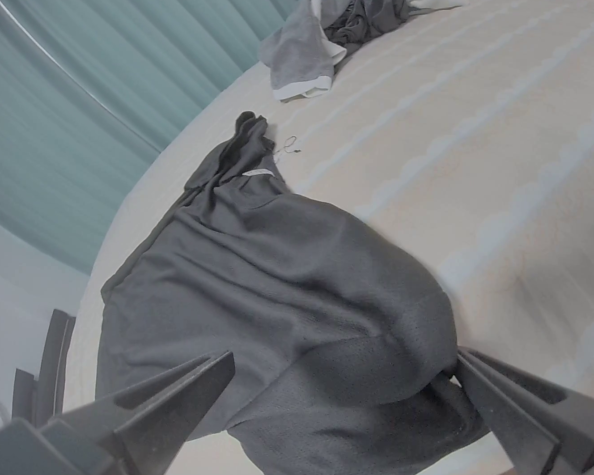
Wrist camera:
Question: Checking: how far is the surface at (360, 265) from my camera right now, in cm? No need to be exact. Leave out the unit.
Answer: 12

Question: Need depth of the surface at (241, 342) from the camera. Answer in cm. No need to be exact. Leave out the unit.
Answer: 16

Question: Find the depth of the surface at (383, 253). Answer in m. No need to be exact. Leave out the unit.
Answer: 0.12

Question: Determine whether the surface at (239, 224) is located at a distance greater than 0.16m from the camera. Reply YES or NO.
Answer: YES

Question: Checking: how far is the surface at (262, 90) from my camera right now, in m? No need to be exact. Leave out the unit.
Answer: 0.52

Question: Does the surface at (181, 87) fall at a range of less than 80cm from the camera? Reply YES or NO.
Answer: NO

